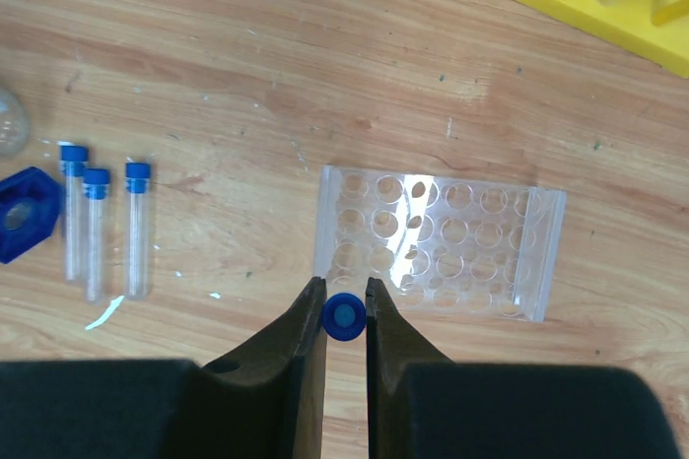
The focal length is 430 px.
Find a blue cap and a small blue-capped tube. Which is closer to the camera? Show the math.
Blue cap: at (344, 312), depth ~ 11.9 cm
Small blue-capped tube: at (138, 169), depth ~ 24.2 cm
Depths: 11.9 < 24.2
Closer: blue cap
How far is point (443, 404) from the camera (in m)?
0.032
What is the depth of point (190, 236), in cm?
26.0
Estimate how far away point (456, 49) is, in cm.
24.4
